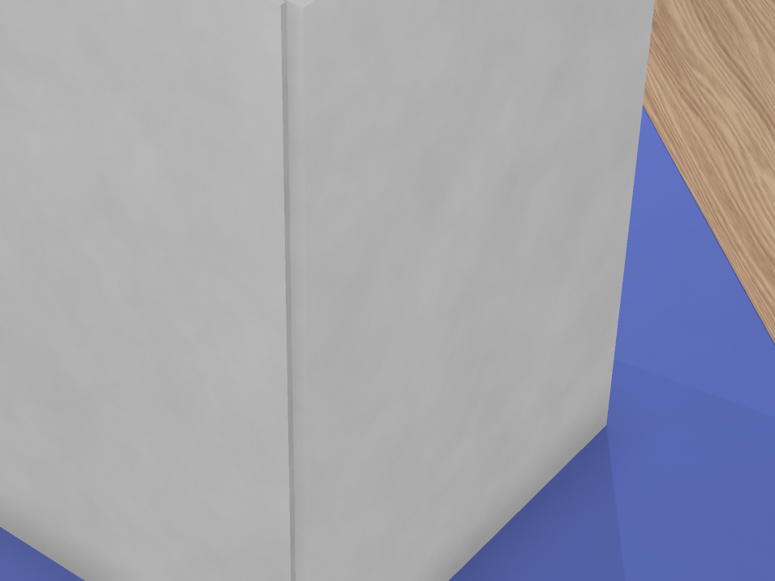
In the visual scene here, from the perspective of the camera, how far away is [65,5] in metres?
0.938

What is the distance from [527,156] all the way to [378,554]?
22.3cm

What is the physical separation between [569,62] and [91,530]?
36.6cm

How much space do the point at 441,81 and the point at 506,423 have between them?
27.8 cm

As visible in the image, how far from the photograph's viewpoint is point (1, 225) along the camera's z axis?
106.5 centimetres

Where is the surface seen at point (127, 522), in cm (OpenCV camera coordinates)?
(-13.8, 12.3, 113.9)

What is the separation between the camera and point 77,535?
1.181 meters

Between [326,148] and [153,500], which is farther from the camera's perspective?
[153,500]

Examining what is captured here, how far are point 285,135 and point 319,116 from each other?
0.053 ft

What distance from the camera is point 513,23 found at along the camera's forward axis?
0.996m

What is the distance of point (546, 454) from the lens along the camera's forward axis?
1.248 m

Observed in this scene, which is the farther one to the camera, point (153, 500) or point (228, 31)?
point (153, 500)

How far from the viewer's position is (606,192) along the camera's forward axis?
116.3 cm

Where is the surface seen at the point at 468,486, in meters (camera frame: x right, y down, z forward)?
(0.044, 0.108, 1.175)

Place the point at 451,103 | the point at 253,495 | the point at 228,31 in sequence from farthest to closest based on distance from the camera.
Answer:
the point at 253,495 > the point at 451,103 > the point at 228,31

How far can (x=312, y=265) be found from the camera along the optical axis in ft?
3.077

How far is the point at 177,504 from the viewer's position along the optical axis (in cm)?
109.7

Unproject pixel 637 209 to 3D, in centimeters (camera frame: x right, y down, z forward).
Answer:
(17.1, -5.6, 147.1)

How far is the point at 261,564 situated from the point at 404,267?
17.8 cm

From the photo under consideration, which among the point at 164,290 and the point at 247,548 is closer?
the point at 164,290

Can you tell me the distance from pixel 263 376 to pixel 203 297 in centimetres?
4.6

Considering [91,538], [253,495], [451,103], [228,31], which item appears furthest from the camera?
[91,538]

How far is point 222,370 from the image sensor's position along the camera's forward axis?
1009 millimetres
